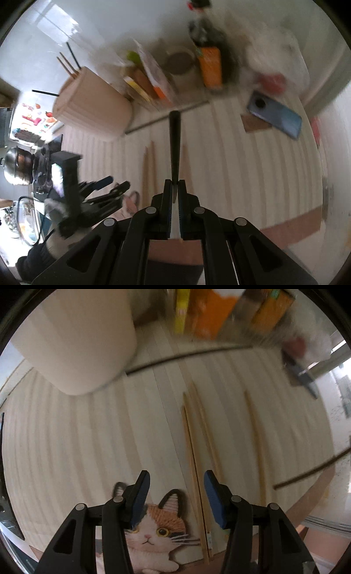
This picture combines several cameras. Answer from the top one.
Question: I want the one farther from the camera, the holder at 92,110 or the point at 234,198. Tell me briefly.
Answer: That's the holder at 92,110.

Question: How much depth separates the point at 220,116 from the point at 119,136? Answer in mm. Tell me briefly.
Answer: Just about 90 mm.

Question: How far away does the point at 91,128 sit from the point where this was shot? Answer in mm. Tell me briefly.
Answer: I'd estimate 289 mm.

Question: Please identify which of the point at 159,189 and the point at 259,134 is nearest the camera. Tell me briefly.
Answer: Closer: the point at 259,134

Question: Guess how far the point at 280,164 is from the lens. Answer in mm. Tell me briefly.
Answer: 203 mm from the camera.

